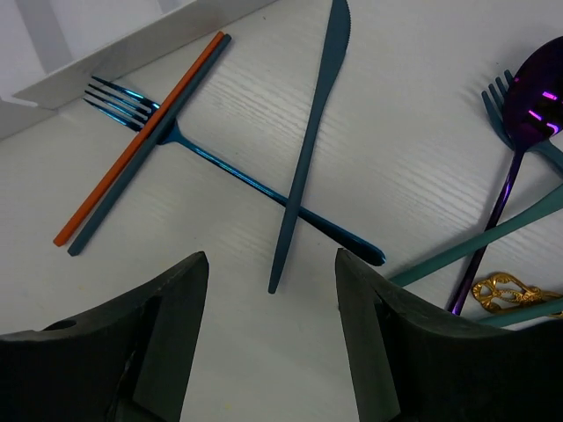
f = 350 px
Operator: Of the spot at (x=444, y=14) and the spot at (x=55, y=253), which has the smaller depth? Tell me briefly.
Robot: the spot at (x=444, y=14)
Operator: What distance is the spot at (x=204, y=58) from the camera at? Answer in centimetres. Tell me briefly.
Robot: Looks like 22 cm.
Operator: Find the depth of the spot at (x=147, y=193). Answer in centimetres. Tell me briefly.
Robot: 24 cm or so.
